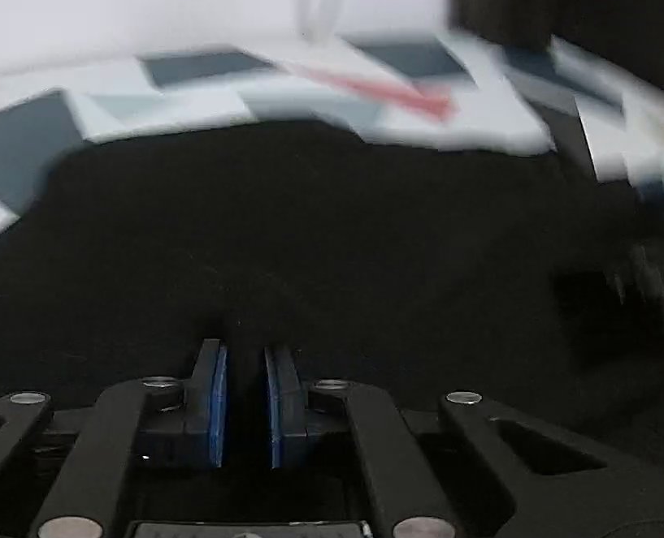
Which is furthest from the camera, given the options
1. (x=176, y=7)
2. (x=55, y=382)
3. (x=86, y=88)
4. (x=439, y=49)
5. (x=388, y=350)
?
(x=439, y=49)

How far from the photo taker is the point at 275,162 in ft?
0.898

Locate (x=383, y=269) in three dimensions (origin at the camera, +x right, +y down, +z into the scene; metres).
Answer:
(0.019, 0.000, 0.225)

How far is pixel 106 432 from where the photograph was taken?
0.240 feet

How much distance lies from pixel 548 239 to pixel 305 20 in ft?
1.010

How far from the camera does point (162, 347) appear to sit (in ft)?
0.589

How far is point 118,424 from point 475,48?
501mm

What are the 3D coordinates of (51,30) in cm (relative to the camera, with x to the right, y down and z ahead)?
(-19.3, -16.6, 36.6)

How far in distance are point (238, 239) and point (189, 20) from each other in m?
0.264

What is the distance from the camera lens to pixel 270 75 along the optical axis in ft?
1.290

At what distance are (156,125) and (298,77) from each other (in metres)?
0.120

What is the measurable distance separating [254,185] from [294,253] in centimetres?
4.7

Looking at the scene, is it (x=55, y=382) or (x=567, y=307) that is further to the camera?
(x=567, y=307)

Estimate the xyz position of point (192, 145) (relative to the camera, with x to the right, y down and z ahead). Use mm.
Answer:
(-66, -58, 277)

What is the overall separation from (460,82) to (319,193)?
221 millimetres

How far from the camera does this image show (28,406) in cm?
7.8

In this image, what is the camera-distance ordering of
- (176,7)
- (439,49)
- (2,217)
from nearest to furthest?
1. (2,217)
2. (176,7)
3. (439,49)

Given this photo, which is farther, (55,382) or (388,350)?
(388,350)

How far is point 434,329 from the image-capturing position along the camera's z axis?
0.203 metres

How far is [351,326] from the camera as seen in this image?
200mm

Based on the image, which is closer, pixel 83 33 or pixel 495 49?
pixel 83 33

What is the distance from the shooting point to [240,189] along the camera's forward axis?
25.4cm

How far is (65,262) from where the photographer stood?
0.204 m
